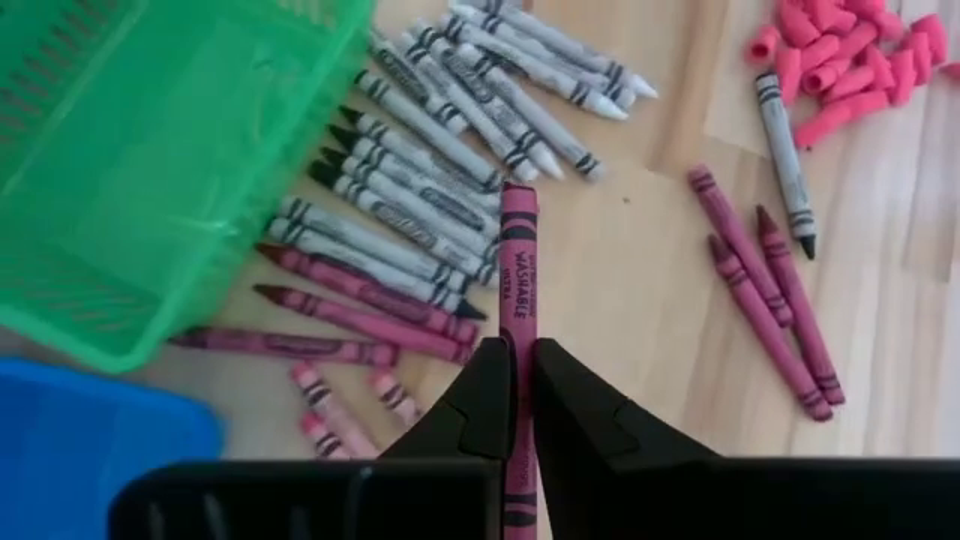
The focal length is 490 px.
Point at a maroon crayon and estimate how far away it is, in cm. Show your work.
Position in the image: (777, 254)
Edges: (760, 205), (833, 403)
Size in pixels = sqrt((833 - 760)^2 + (403 - 205)^2) = 211 px
Real size ≈ 9.1 cm
Depth = focal length * real size / size in pixels = 490 * 9.1 / 211 = 21.1 cm
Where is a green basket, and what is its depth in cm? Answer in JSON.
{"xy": [171, 96], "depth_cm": 18.9}
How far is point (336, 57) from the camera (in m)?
0.15
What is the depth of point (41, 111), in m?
0.18
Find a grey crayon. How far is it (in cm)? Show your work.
Position in the image: (774, 114)
Edges: (765, 74), (811, 258)
Size in pixels = sqrt((811 - 765)^2 + (258 - 74)^2) = 190 px
Real size ≈ 9.0 cm
Depth = focal length * real size / size in pixels = 490 * 9.0 / 190 = 23.2 cm
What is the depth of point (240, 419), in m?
0.18
